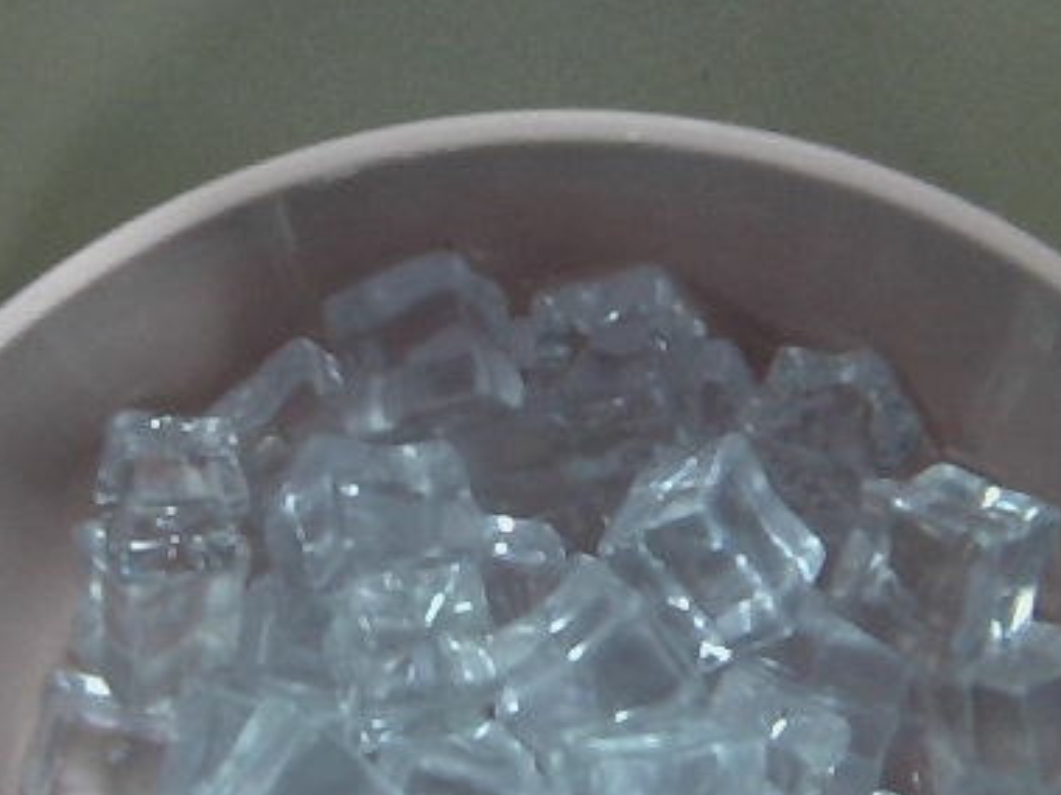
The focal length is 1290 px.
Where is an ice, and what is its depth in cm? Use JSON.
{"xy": [701, 533], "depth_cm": 18.4}
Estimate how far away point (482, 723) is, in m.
0.174
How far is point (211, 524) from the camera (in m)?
0.189
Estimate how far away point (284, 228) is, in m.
0.152
